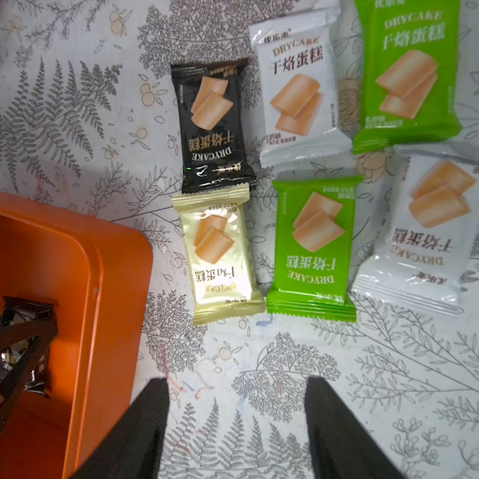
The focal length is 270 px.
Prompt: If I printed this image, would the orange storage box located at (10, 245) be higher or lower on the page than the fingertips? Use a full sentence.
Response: The orange storage box located at (10, 245) is higher in the image.

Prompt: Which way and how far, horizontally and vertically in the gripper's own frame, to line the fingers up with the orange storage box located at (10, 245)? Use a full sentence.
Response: To line the gripper up with the orange storage box located at (10, 245) in its own frame, it should move 210 mm to the left and 27 mm down.

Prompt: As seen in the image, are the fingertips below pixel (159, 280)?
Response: Yes.

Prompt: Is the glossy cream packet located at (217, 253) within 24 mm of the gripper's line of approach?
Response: Yes

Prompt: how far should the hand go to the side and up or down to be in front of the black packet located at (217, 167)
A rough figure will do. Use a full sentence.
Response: In the plane normal to the approach direction, the tool must move to align with the black packet located at (217, 167) by 14 mm to the left and 49 mm up.

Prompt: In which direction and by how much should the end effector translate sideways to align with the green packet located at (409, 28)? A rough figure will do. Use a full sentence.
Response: The side-to-side move that centers the gripper on the green packet located at (409, 28) is 90 mm to the right.

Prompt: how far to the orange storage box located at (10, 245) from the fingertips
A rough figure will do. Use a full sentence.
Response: Measured at the fingertips, my distance to the orange storage box is 262 mm.

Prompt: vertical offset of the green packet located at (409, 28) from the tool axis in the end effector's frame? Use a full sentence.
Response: The TCP, moving up or down in gripper coordinates to center on the green packet located at (409, 28), needs to go 117 mm up.

